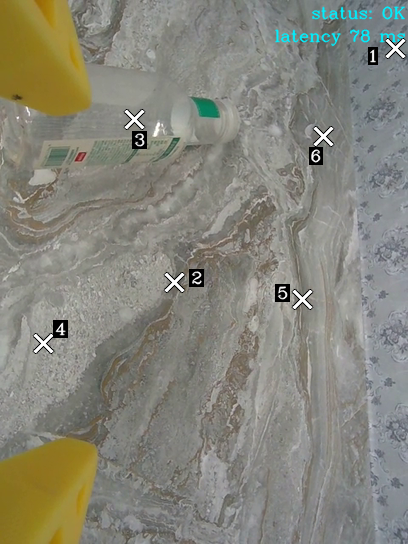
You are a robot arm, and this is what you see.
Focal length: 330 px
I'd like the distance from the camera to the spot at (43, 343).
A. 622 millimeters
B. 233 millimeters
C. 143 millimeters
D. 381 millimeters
B
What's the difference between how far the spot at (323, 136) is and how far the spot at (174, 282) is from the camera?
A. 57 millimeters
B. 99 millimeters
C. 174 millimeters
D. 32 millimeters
C
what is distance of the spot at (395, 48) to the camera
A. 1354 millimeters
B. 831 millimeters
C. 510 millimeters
C
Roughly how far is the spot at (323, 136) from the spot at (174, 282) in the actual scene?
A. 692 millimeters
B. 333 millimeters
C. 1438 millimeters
B
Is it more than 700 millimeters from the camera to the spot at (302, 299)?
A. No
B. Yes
A
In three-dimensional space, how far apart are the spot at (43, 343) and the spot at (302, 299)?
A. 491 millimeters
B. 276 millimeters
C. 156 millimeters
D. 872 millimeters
B
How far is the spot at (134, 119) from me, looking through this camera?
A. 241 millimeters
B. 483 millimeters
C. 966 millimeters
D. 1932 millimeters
A
